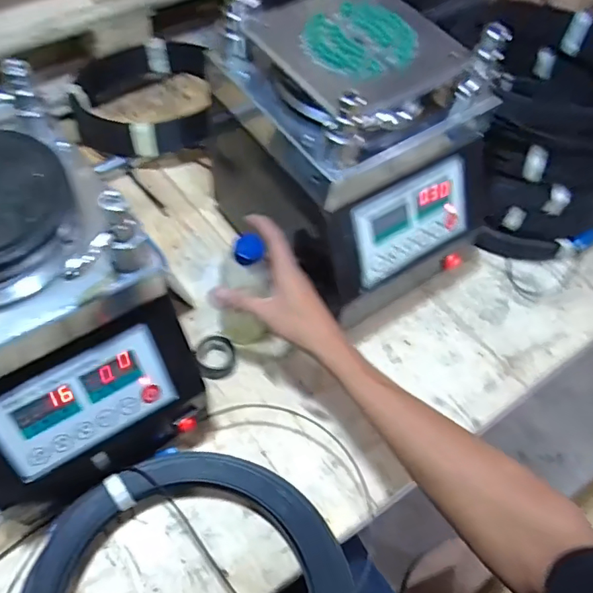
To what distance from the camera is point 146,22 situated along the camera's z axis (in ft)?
3.016

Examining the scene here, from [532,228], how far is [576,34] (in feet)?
0.937

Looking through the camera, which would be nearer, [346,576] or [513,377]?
[346,576]

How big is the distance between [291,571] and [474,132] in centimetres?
50.4

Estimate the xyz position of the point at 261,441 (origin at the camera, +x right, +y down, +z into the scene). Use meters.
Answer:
(-0.042, 0.171, 0.579)

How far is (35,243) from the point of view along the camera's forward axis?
1.285ft

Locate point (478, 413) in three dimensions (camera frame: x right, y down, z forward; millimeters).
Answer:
(220, 146, 634)

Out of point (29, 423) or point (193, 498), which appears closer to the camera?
point (29, 423)

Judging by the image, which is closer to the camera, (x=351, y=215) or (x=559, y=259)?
(x=351, y=215)

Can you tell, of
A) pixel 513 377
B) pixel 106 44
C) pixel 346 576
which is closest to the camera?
pixel 346 576

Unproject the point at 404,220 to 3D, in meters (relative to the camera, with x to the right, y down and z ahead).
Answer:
(0.115, -0.079, 0.586)

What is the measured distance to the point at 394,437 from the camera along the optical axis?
0.453 m

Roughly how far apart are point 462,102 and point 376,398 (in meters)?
0.317

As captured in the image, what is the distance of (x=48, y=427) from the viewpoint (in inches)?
16.31

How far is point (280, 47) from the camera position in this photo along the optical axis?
0.523 metres

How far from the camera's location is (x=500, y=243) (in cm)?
76.5

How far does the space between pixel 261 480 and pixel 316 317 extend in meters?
0.176

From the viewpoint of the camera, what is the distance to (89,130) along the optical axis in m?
0.787

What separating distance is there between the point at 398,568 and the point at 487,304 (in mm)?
820

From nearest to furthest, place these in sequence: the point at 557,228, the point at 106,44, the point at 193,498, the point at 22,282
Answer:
1. the point at 22,282
2. the point at 193,498
3. the point at 557,228
4. the point at 106,44

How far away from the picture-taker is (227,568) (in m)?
0.499

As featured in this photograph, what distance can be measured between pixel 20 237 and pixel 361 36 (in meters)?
0.375

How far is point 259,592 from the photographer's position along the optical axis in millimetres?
488
